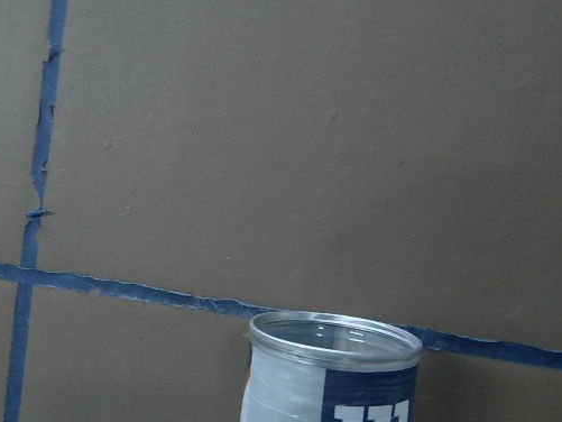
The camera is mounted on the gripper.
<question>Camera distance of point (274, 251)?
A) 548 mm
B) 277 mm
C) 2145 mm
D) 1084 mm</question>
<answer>B</answer>
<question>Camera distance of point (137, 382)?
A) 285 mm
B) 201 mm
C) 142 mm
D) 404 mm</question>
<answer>A</answer>
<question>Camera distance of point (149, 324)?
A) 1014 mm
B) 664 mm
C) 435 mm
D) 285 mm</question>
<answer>D</answer>
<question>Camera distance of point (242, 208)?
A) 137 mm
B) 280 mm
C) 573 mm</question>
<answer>B</answer>
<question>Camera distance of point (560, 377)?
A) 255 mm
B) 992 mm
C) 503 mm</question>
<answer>A</answer>
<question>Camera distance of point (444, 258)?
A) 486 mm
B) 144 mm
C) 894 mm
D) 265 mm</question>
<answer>D</answer>
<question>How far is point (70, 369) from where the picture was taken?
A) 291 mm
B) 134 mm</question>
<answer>A</answer>
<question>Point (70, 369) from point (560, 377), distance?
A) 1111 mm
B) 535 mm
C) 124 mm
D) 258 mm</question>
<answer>D</answer>
